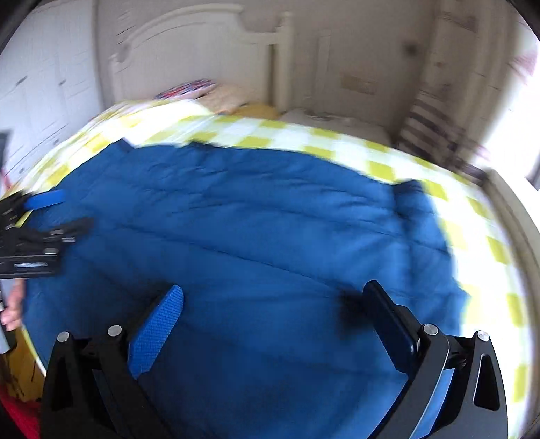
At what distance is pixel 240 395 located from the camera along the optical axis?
0.237ft

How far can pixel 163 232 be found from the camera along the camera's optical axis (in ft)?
0.47

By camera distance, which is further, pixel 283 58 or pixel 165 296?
pixel 283 58

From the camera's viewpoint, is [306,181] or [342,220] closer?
[342,220]

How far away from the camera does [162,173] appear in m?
0.20

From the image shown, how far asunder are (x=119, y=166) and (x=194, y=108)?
343 mm

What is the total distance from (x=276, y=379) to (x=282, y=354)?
13 millimetres

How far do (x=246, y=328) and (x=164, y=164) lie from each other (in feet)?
0.66

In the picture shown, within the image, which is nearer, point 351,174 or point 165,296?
point 165,296

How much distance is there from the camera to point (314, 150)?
0.35 metres

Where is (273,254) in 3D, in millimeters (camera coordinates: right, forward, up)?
(2, 129, -21)

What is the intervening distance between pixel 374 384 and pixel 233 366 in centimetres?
7.0

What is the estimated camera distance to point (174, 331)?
3.65 inches

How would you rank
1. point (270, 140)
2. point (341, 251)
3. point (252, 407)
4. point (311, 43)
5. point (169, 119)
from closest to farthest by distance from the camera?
point (252, 407) → point (341, 251) → point (270, 140) → point (169, 119) → point (311, 43)

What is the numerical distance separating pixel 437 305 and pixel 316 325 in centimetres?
8.3

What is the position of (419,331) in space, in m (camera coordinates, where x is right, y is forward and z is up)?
(0.057, 0.060, -0.042)

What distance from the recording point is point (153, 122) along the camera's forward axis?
0.41 metres

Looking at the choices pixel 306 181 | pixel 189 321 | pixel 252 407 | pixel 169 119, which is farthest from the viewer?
pixel 169 119

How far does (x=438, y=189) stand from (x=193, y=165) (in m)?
0.39

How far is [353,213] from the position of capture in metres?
0.16

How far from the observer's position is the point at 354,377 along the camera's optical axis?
0.08 m

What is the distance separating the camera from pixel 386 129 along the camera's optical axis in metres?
0.97

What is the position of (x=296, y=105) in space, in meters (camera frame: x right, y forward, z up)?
(0.143, 1.051, 0.616)
